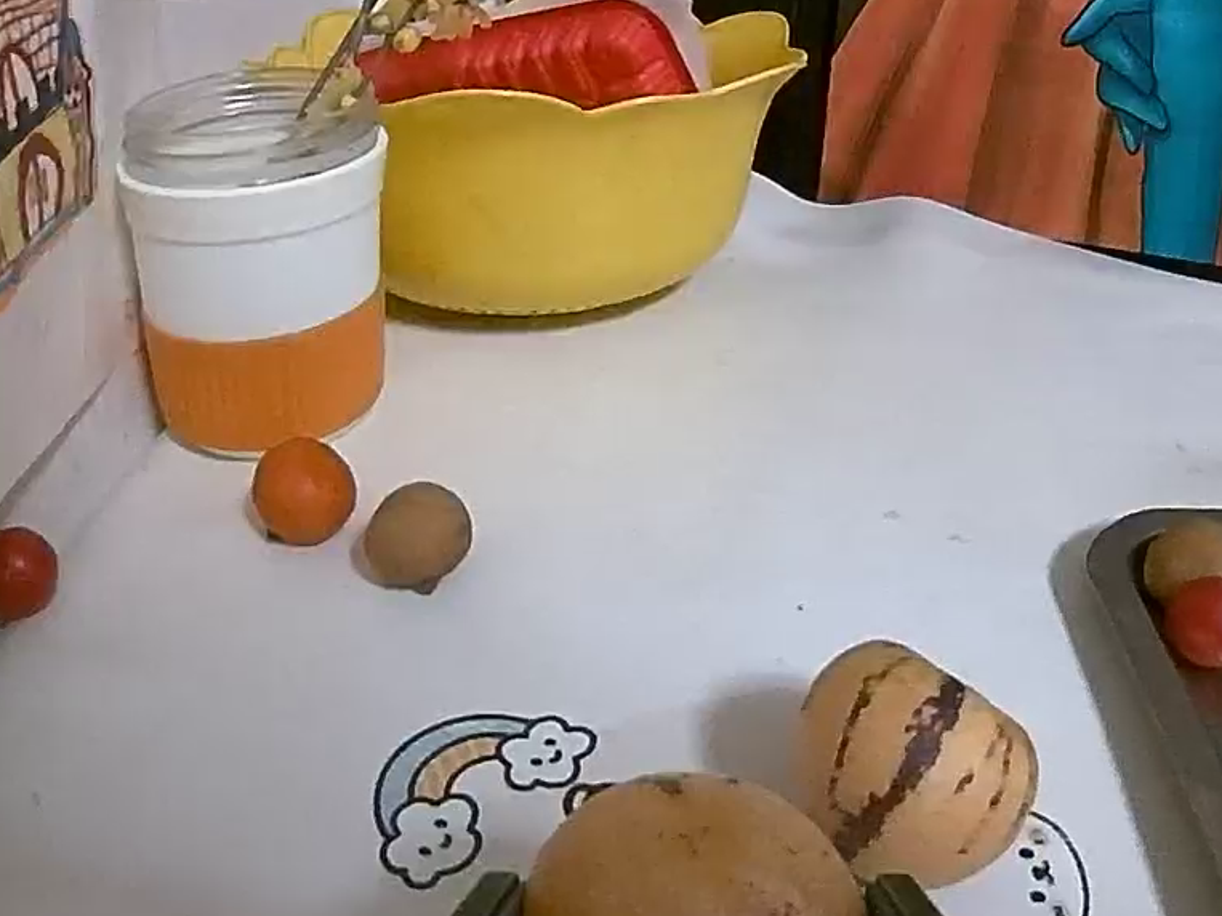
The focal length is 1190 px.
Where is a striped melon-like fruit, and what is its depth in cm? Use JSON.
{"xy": [920, 779], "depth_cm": 20.9}
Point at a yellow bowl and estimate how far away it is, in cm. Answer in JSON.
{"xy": [519, 200], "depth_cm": 37.8}
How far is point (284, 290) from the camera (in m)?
0.32
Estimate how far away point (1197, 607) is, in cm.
29.3
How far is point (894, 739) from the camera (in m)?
0.21
